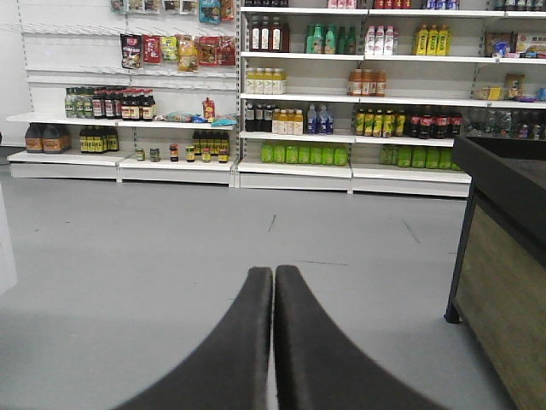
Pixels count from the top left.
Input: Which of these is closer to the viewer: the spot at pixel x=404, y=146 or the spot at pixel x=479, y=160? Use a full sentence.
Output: Of the two, the spot at pixel x=404, y=146 and the spot at pixel x=479, y=160, the one nearest the camera is the spot at pixel x=479, y=160.
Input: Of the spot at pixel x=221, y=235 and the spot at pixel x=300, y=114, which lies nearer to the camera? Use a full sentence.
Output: In the comparison between the spot at pixel x=221, y=235 and the spot at pixel x=300, y=114, the closer to the camera is the spot at pixel x=221, y=235.
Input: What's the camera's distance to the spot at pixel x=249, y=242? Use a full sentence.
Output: The distance from the camera to the spot at pixel x=249, y=242 comes out to 231 centimeters.
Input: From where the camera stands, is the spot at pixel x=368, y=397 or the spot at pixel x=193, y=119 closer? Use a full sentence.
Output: Between the spot at pixel x=193, y=119 and the spot at pixel x=368, y=397, the nearer to the camera turns out to be the spot at pixel x=368, y=397.
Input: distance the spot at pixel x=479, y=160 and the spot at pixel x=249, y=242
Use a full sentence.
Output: The estimated distance from the spot at pixel x=249, y=242 to the spot at pixel x=479, y=160 is 133 centimeters.
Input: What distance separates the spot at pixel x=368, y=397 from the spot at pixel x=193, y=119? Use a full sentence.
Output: A string stretched from the spot at pixel x=368, y=397 to the spot at pixel x=193, y=119 would measure 330 centimeters.
